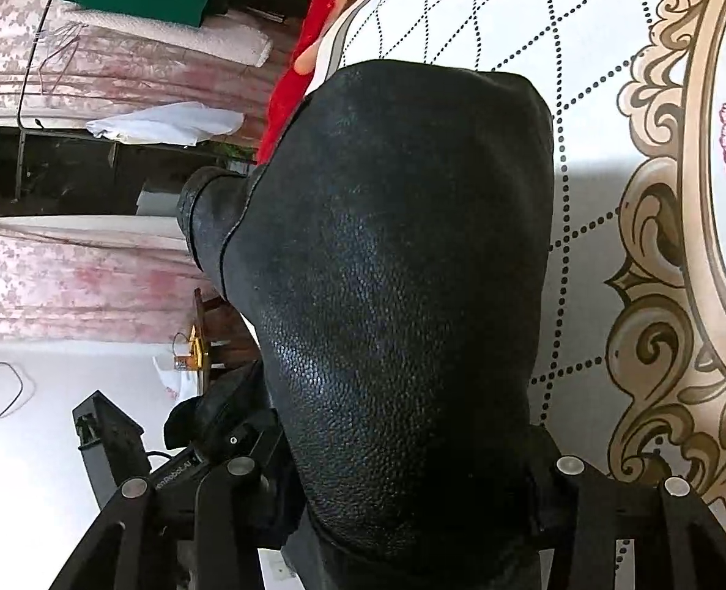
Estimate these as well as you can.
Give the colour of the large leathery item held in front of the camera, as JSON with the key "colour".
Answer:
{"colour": "black"}
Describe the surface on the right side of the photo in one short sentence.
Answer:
It is a white surface with dotted diagonal lines and an ornate brown and beige scroll border.
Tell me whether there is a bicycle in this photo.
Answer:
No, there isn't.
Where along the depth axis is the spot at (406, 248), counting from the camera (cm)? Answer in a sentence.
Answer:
The spot at (406, 248) sits 7.1 centimetres from the camera.
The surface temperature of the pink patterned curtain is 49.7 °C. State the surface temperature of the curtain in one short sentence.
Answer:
The curtain's surface temperature is 49.7 °C.
